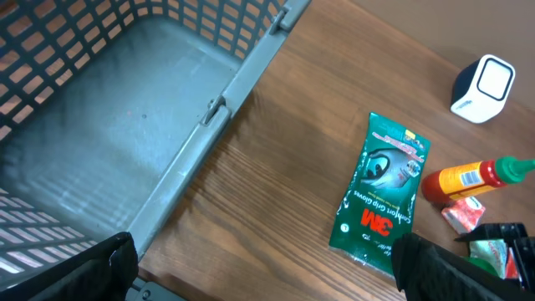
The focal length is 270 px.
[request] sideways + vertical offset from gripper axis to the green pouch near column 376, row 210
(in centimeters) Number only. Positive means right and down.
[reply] 18.9, 22.9
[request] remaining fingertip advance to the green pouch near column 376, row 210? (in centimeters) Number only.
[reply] 30.9
